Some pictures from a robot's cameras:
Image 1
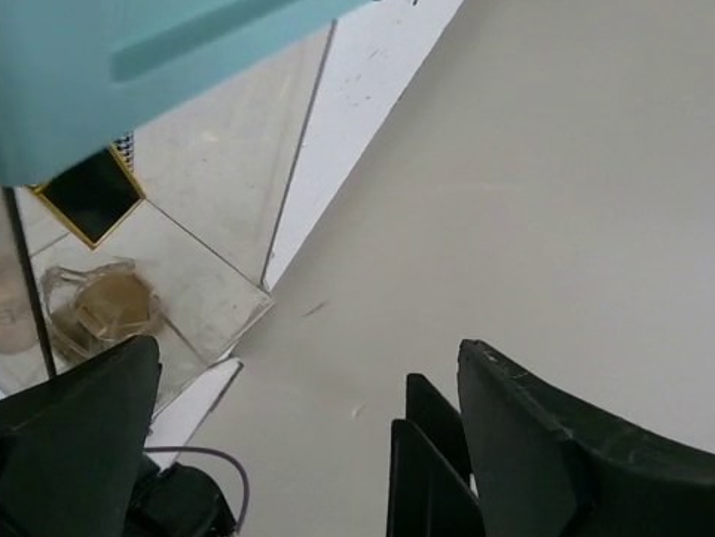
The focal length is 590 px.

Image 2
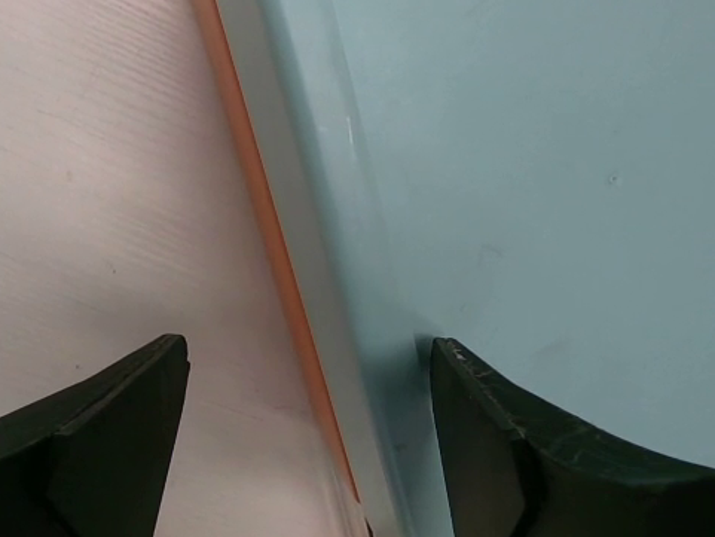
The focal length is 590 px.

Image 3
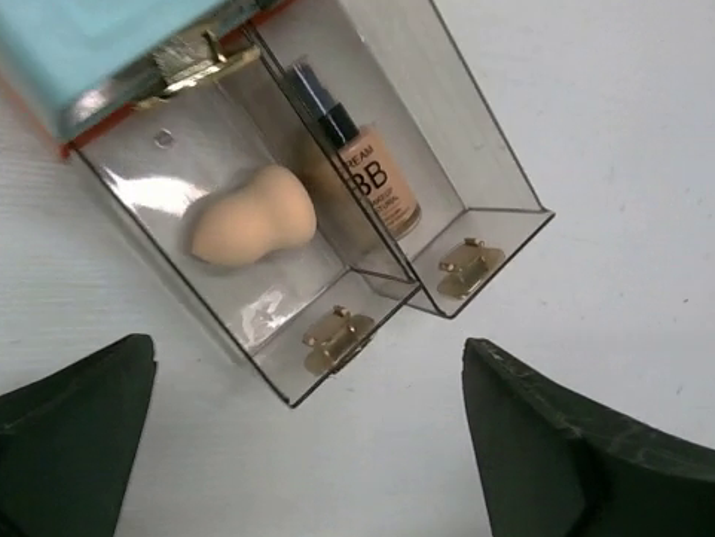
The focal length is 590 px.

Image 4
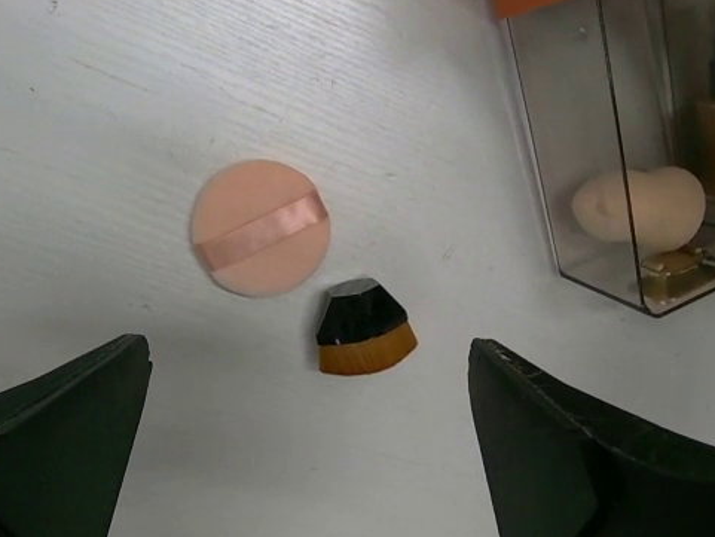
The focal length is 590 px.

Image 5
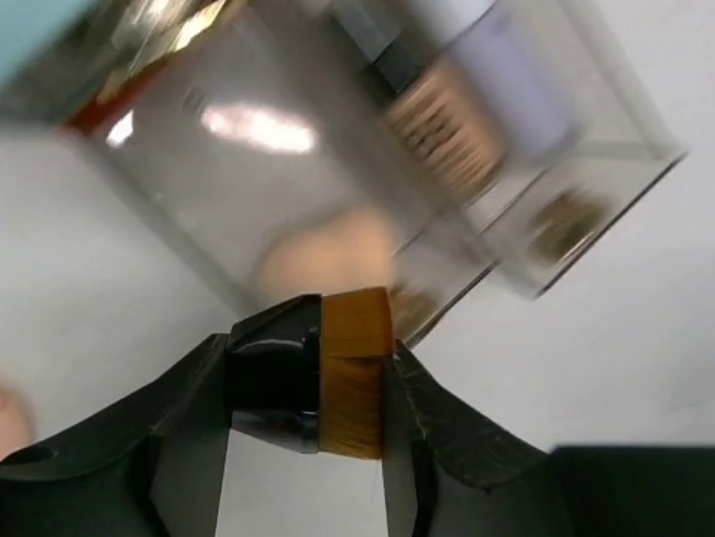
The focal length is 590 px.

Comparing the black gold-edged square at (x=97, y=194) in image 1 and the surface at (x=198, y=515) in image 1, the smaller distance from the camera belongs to the black gold-edged square at (x=97, y=194) in image 1.
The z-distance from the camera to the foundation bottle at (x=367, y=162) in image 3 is 10.8 inches.
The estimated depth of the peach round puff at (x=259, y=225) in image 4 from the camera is 9.7 inches.
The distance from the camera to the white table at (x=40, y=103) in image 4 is 8.8 inches.
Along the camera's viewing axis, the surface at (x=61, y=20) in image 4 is 8.6 inches out.
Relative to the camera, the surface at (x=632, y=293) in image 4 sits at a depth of 9.9 inches.
